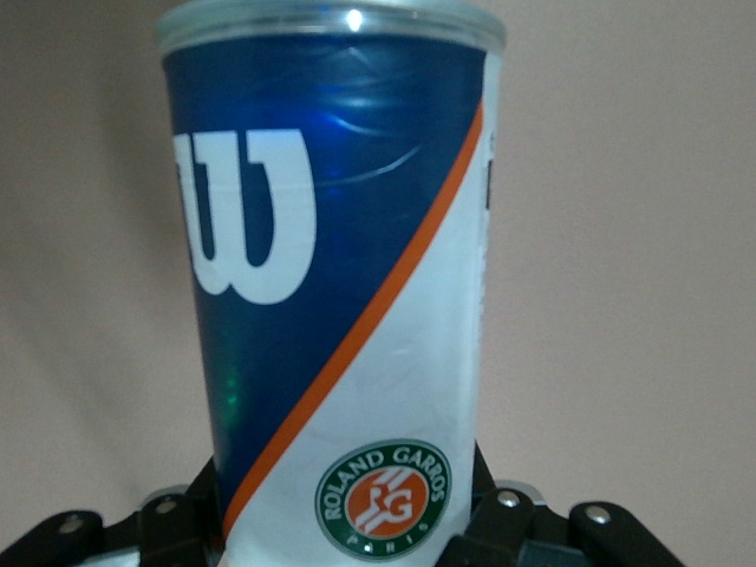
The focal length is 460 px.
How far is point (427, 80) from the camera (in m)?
0.076
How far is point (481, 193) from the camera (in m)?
0.089
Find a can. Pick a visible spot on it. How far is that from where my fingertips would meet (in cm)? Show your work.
Where the fingertips would meet: pixel (350, 451), depth ≈ 16.4 cm
Can: pixel (334, 121), depth ≈ 7.3 cm
Ahead = object depth − fingertip depth = 7.3 − 16.4 = -9.1 cm
Right of the fingertips ≈ 0.3 cm
Down from the fingertips ≈ -8.6 cm
Distance = √(ahead² + right² + down²) = √((-9.1)² + 0.3² + (-8.6)²) = 12.5 cm
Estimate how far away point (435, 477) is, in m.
0.096
